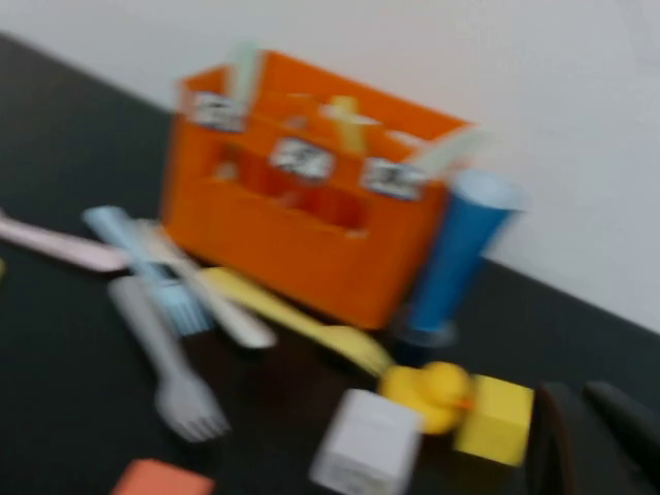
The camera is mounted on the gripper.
the duck at x=434, y=391 observed depth:
42 centimeters
pixel x=234, y=415 observed depth:
41 centimeters
pixel x=237, y=135 observed depth:
47 centimeters
pixel x=593, y=114 observed depth:
55 centimeters
pixel x=297, y=322 observed depth:
50 centimeters
pixel x=646, y=168 observed depth:
55 centimeters
